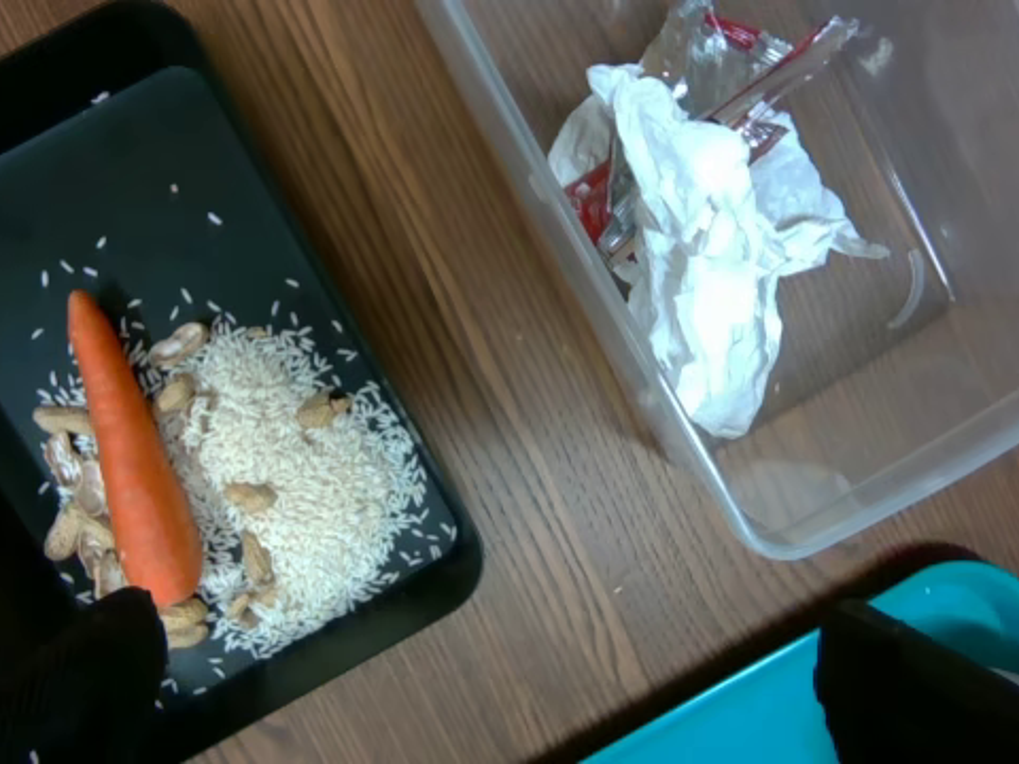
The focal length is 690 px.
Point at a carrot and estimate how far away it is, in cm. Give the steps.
Position in the image: (147, 506)
Opposite edges: (81, 291), (176, 601)
Apparent size = √((176 - 81)² + (601 - 291)²) = 324 px
Actual size ≈ 13.6 cm
Depth = focal length · actual size / apparent size = 690 · 13.6 / 324 = 29.0 cm
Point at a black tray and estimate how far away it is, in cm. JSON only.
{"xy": [26, 166], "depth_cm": 29.2}
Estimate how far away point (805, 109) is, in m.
0.316
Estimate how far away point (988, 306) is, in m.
0.319
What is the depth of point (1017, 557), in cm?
34.0
